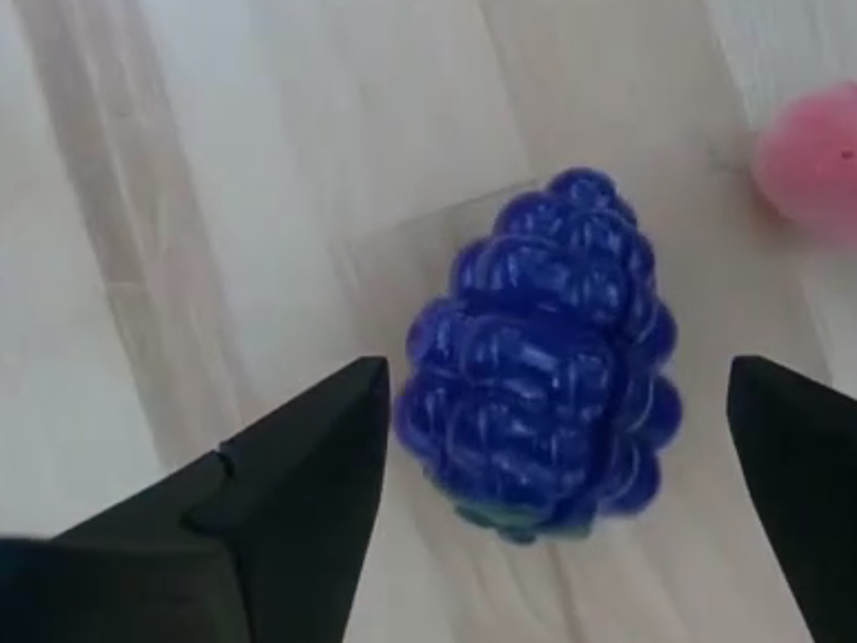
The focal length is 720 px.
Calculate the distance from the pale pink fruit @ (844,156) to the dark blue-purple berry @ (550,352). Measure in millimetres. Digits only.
66
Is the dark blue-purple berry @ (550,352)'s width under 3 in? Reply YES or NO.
YES
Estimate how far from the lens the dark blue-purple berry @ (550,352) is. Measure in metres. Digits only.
0.11
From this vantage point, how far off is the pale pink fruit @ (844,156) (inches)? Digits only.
5
